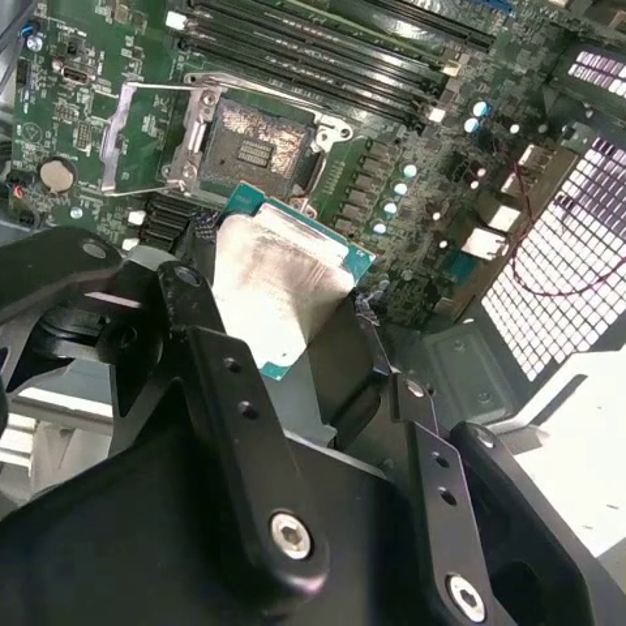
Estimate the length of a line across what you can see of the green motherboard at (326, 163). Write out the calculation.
Physical span ~ 30.1 cm
Edges: (13, 163), (505, 163)
Span in pixels = 505 - 13 = 492 px
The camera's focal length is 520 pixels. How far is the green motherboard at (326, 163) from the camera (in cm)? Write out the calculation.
Distance = focal length * physical span / span in pixels = 520 * 30.1 / 492 = 31.8 cm
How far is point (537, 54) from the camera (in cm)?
27.8
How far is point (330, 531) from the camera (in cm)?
7.4
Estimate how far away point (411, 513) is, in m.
0.079
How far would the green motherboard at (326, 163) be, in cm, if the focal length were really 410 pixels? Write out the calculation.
Distance = focal length * physical span / span in pixels = 410 * 30.1 / 492 = 25.1 cm
